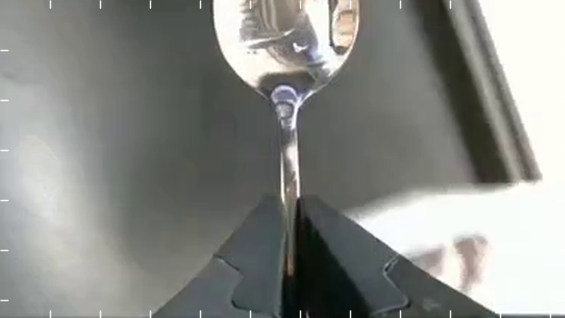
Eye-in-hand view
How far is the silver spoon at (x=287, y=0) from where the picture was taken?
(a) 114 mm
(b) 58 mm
(a)
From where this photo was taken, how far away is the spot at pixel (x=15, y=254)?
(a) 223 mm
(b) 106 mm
(a)
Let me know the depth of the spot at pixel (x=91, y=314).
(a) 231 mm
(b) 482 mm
(a)
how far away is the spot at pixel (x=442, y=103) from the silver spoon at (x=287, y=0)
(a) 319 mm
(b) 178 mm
(b)
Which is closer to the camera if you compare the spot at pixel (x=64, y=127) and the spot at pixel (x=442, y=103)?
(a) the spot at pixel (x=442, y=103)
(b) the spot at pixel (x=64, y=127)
(b)
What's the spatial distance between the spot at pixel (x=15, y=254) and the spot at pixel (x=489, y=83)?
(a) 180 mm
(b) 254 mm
(b)
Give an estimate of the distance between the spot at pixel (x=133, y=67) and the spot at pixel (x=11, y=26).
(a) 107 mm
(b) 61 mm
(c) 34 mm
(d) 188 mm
(b)
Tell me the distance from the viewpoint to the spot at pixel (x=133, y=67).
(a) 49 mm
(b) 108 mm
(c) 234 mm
(c)
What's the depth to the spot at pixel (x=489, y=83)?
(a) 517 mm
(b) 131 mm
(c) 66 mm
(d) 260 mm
(d)
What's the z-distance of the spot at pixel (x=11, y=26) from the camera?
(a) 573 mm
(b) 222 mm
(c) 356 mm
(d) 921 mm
(b)
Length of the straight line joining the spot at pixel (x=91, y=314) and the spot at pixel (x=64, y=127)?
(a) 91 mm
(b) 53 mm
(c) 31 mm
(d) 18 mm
(a)
